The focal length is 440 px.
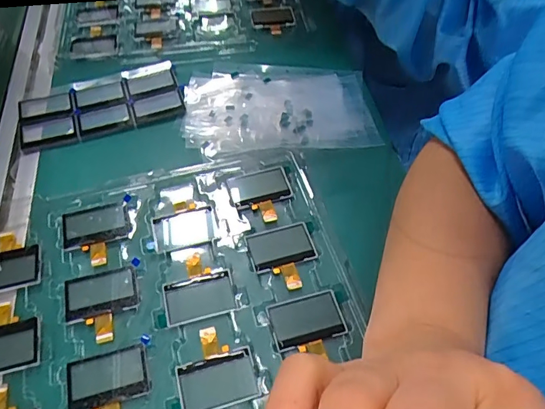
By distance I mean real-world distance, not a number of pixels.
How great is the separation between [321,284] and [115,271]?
14.2cm

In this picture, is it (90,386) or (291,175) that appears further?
(291,175)

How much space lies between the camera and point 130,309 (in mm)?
289

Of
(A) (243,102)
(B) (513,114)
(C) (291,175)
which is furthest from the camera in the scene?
(A) (243,102)

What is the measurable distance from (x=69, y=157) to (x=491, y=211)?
12.66 inches

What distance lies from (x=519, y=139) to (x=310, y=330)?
0.162 metres

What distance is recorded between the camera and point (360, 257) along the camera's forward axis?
1.018 feet

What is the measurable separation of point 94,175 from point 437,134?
0.865 feet

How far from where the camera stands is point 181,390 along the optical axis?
26.0 centimetres

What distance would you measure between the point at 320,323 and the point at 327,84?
232mm

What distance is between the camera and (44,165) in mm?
360

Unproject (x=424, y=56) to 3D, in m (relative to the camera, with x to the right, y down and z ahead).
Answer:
(0.152, -0.148, 0.440)

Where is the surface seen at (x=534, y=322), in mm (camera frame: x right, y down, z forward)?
(117, 53, 197)

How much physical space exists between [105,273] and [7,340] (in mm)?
69

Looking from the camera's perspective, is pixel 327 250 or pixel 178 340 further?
pixel 327 250

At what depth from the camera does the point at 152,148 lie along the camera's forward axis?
37.3cm

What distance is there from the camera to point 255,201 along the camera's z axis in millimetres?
339

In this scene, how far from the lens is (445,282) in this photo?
22.5cm

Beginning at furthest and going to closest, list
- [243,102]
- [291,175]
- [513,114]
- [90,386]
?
[243,102] → [291,175] → [90,386] → [513,114]

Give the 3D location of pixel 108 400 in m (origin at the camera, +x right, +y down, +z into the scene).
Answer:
(-0.095, 0.114, 0.257)

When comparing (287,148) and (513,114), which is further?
(287,148)

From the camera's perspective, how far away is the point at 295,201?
0.336m

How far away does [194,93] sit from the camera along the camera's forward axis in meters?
0.405
